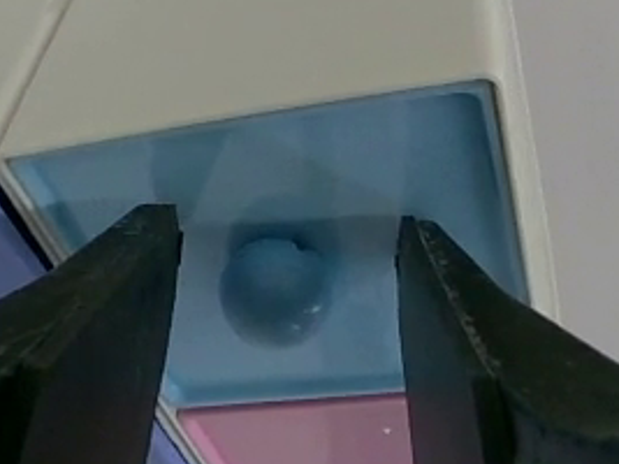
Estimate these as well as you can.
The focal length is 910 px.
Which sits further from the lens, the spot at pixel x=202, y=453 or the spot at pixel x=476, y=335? The spot at pixel x=202, y=453.
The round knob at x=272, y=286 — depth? ~147 millimetres.
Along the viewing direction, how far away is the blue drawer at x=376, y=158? ~135 millimetres.
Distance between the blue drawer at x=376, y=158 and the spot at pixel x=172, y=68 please ~36 millimetres.
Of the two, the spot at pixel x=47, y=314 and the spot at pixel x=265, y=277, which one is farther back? The spot at pixel x=265, y=277.
